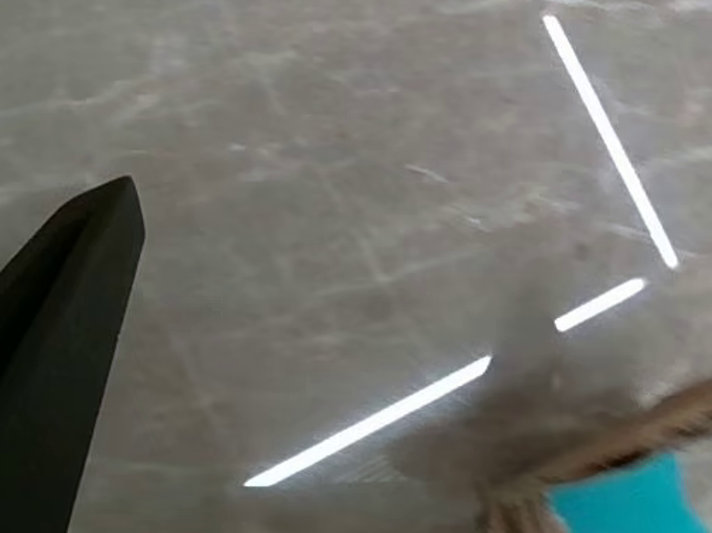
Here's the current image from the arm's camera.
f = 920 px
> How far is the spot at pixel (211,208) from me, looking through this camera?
About 158 millimeters from the camera.
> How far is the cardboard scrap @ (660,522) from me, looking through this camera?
About 160 millimeters from the camera.
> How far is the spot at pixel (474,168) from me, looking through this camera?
About 171 millimeters from the camera.
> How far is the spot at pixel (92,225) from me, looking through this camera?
About 110 millimeters from the camera.
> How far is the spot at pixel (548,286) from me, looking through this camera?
About 169 millimeters from the camera.
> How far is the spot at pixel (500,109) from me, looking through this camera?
About 175 millimeters from the camera.
